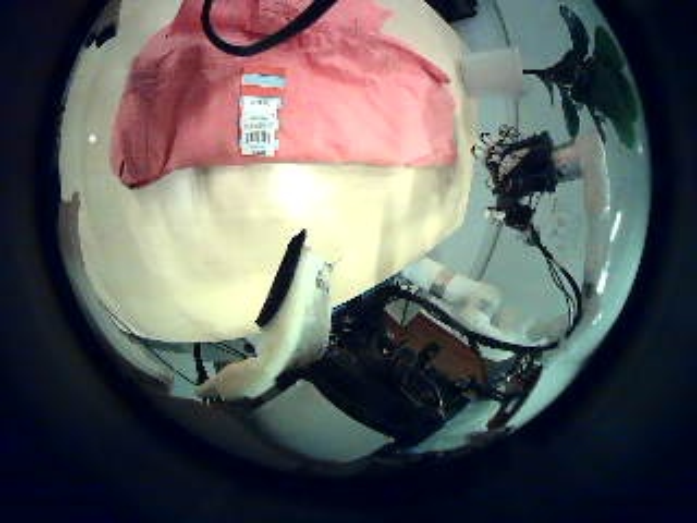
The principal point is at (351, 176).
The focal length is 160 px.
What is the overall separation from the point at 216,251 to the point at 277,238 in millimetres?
85

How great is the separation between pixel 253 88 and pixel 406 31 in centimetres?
33.8

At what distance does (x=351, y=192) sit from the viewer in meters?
0.263

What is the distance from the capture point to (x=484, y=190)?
90.6 centimetres

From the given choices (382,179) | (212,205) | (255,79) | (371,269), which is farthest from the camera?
(371,269)

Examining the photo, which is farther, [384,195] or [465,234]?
[465,234]

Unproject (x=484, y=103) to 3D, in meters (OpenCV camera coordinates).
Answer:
(0.854, -0.468, 0.809)

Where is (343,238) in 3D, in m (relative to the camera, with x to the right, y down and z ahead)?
(-0.014, 0.106, 0.271)

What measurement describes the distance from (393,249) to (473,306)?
10.58 inches

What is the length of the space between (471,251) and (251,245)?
140.7cm

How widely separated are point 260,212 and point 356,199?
148 millimetres

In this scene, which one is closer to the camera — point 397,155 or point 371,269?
point 397,155

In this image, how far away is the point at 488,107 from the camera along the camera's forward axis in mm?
794

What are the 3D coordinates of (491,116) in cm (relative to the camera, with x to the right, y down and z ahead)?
(88.2, -37.8, 79.6)

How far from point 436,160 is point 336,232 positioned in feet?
0.922

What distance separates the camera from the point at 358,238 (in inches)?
11.45

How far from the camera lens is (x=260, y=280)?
0.648ft

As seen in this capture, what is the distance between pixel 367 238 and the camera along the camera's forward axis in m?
0.304

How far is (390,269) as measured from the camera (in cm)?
37.8

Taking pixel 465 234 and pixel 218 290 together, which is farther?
pixel 465 234

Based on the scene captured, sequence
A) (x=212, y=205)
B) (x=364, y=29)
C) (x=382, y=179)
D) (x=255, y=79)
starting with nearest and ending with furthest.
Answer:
1. (x=255, y=79)
2. (x=212, y=205)
3. (x=364, y=29)
4. (x=382, y=179)

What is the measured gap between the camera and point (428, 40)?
311 mm

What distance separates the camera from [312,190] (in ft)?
0.735
